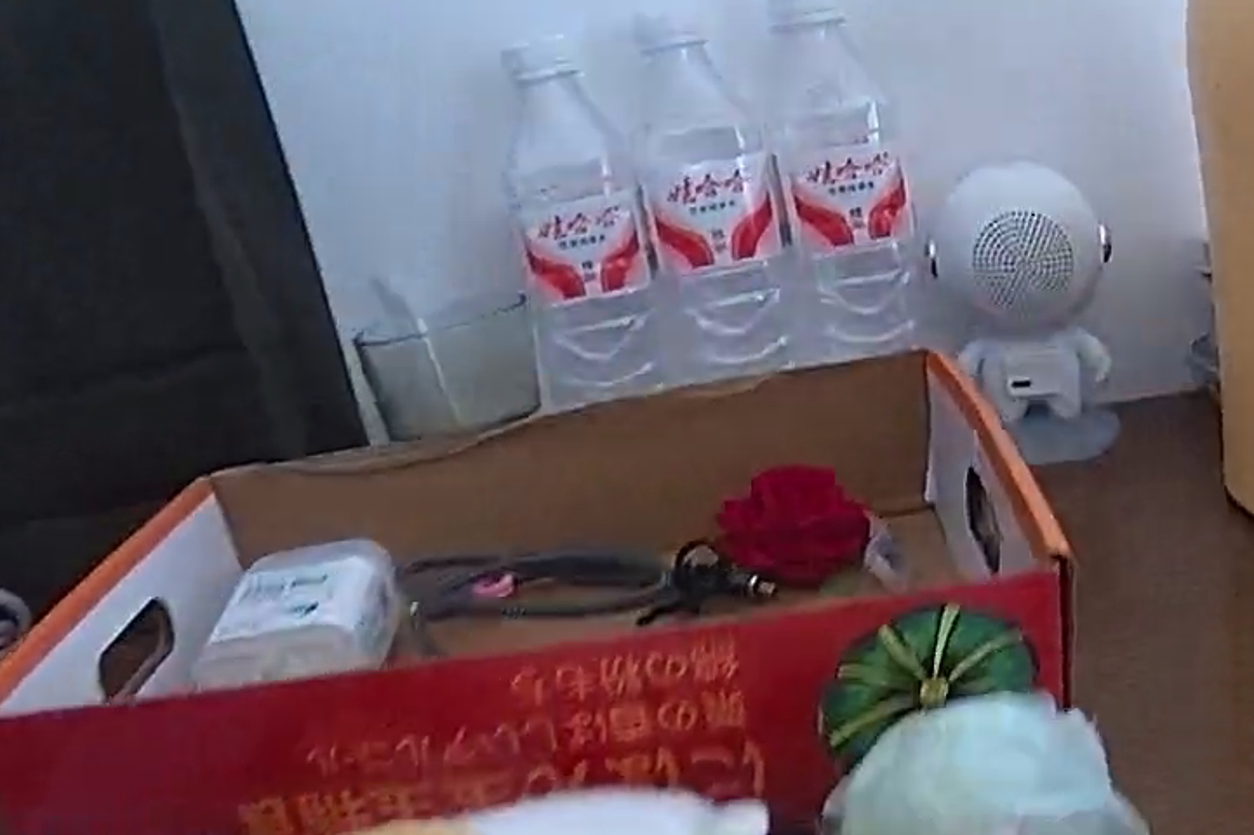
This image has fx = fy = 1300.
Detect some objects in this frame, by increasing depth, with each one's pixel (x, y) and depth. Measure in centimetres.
white plastic container: [336, 607]; 47.7 cm
red rose: [797, 526]; 48.2 cm
white robot figurine: [1020, 244]; 52.1 cm
clear plastic water bottle: [708, 166]; 55.7 cm
clear plastic water bottle: [573, 188]; 57.7 cm

